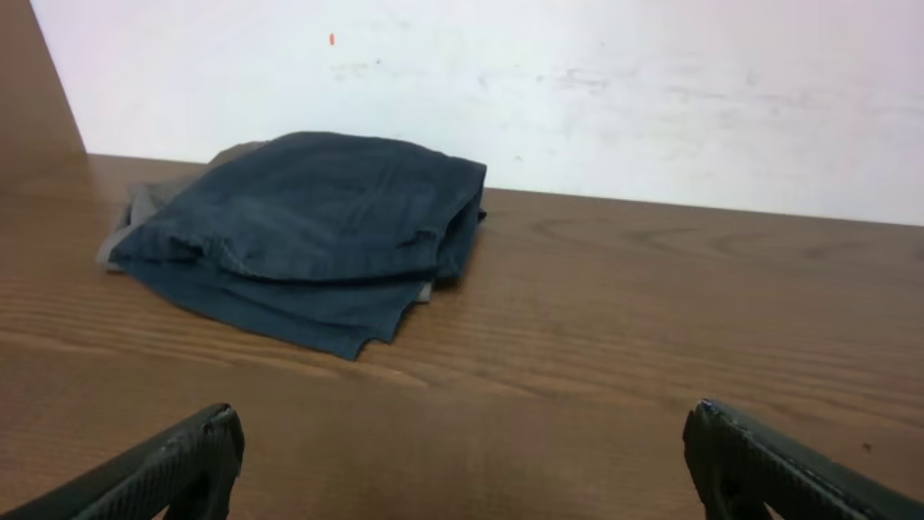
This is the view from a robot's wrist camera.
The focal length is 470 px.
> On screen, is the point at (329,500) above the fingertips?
no
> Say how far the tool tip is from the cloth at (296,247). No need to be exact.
around 30 cm
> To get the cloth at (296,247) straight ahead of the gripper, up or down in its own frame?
down
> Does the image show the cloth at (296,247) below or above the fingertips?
above
